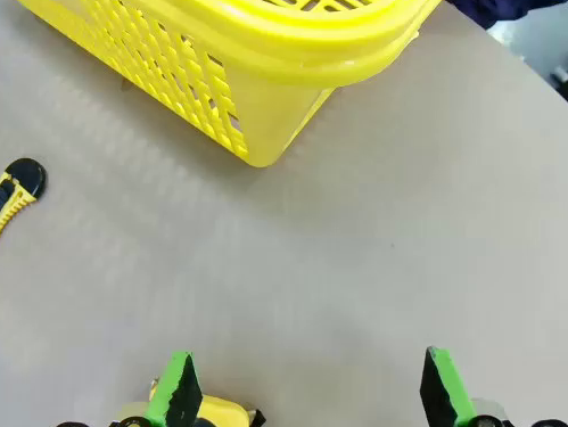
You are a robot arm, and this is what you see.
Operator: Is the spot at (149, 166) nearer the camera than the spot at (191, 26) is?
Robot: no
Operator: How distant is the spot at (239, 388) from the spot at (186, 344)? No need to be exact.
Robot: approx. 43 millimeters
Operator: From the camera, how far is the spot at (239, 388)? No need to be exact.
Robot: approx. 237 millimeters
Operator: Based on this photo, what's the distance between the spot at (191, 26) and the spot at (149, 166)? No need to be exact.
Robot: approx. 160 millimeters
